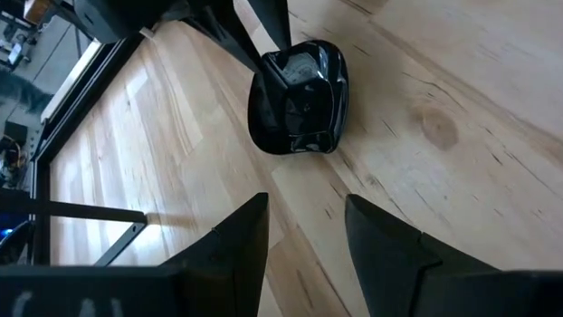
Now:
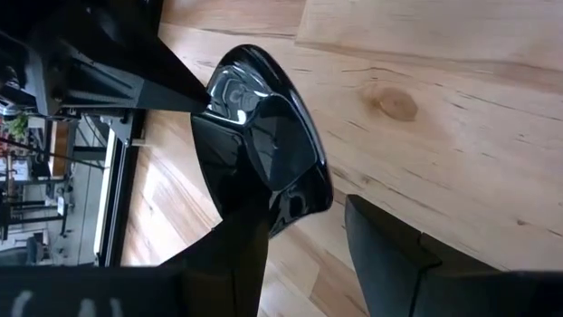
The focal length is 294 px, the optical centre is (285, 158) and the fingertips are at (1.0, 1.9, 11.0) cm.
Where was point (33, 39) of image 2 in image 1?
out of view
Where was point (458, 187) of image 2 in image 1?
[456, 228]
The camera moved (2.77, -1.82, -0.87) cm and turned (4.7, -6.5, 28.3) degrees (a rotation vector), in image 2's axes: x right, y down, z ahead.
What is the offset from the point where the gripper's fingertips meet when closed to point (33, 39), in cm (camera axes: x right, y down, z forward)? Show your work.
Match in image 1: out of view, so can't triangulate
Estimated depth ≈ 11.1 cm
Right of the camera ≈ -9.7 cm
Down from the camera ≈ -4.6 cm
From the fingertips = (right, down, depth) − fingertips = (-9.7, -4.6, 11.1) − (1.0, 1.9, 11.0) = (-10.7, -6.5, 0.1) cm
Between the fingers? no
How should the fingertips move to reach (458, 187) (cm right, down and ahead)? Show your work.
Match in image 1: (456, 228)
Lens distortion: small
Without the rotation = (456, 228) rotated by (-4.7, 6.5, -28.3) degrees = (526, 152)
Parallax in x = 526 − 458 = 68 px
Pixels from centre = 526 − 285 = 241 px
Depth = (focal length × move right − pixels from centre × move ahead) / parallax = (294 × 2.77 − 241 × (-0.87)) / 68 = (814.38 − (-209.67)) / 68 = 1024.05 / 68 = 15.1 cm
Right of the camera = (x − centre x) × depth / focal length = (458 − 285) × 15.1 / 294 = 8.9 cm
Down from the camera = (y − centre y) × depth / focal length = (187 − 158) × 15.1 / 294 = 1.5 cm
From the fingertips = (right, down, depth) − fingertips = (8.9, 1.5, 15.1) − (1.0, 1.9, 11.0) = (7.9, -0.4, 4.1) cm
Between the fingers? no
